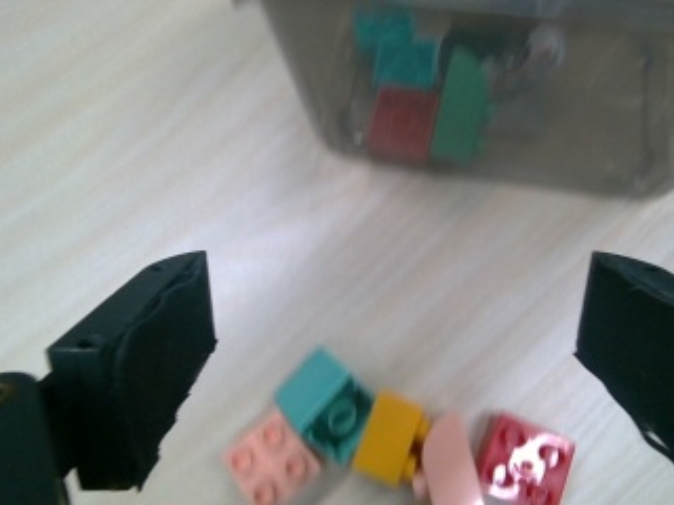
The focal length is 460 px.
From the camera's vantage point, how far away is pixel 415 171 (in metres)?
0.251

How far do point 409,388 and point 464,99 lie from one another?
13.0cm

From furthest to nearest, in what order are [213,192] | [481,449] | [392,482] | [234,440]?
[213,192] > [234,440] > [481,449] > [392,482]

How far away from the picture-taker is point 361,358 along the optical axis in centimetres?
22.0

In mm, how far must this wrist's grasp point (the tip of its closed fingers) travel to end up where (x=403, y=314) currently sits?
116

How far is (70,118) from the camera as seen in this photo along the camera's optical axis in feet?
0.954

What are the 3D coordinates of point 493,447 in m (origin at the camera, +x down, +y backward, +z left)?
(0.080, -0.183, -0.064)

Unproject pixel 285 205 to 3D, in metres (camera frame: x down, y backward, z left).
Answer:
(-0.026, -0.253, 0.028)

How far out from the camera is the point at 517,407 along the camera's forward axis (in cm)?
20.5

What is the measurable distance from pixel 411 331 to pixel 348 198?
7.9cm

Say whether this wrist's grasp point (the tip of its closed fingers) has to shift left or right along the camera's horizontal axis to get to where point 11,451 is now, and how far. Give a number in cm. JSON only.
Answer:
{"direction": "left", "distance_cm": 5.2}

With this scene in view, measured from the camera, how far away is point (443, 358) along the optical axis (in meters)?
0.216

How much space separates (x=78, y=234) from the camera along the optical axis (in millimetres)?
261

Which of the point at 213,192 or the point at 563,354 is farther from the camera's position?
the point at 213,192

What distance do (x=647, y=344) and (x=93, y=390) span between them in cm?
8.6

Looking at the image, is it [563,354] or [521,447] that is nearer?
[521,447]

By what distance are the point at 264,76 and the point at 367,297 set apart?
6.10 inches

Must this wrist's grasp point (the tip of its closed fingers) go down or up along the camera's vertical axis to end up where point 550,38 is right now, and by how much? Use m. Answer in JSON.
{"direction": "up", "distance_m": 0.073}

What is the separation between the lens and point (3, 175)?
0.923 feet

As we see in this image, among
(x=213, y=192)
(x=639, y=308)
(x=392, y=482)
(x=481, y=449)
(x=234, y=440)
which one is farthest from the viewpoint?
(x=213, y=192)

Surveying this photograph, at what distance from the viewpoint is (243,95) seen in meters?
0.282

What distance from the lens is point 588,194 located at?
0.235 metres

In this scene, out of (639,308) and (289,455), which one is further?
(289,455)

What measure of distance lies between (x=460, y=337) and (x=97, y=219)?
208mm

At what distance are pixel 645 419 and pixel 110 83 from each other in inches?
12.87

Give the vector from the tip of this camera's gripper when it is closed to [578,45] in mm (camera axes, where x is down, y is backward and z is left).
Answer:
(-71, -23, -59)

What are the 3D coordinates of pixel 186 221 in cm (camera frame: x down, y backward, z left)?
(-1.7, -25.6, 8.3)
